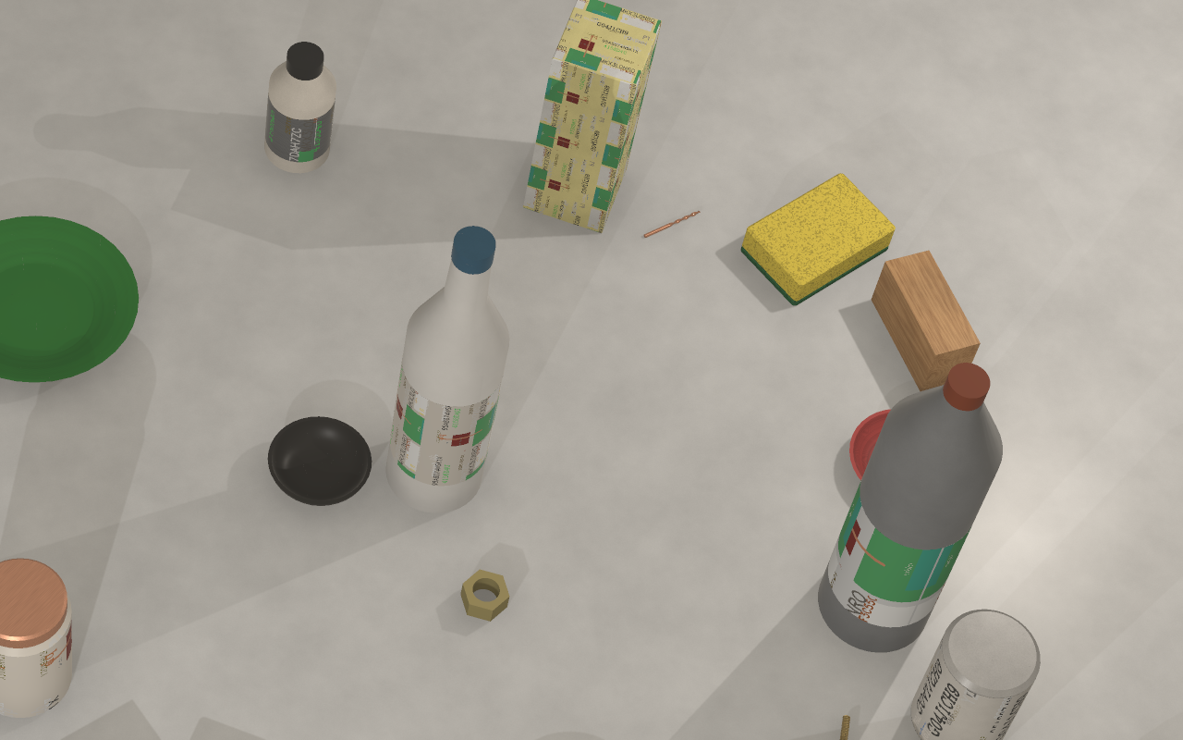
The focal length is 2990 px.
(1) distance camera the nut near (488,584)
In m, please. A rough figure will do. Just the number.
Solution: 2.3
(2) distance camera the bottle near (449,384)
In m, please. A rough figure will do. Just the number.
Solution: 2.2
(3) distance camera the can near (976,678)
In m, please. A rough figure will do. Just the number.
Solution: 2.2
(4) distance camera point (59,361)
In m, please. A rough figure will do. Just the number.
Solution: 2.3
